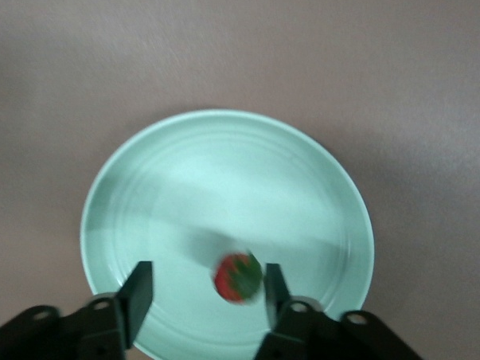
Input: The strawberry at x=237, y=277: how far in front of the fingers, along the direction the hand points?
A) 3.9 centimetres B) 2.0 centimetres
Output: A
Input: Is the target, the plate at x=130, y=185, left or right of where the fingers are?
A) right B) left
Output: B
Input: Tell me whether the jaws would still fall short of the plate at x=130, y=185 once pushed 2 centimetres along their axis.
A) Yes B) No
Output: A
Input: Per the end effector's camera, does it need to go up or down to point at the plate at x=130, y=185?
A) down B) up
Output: B
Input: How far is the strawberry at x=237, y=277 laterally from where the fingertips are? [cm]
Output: 1.7 centimetres to the right
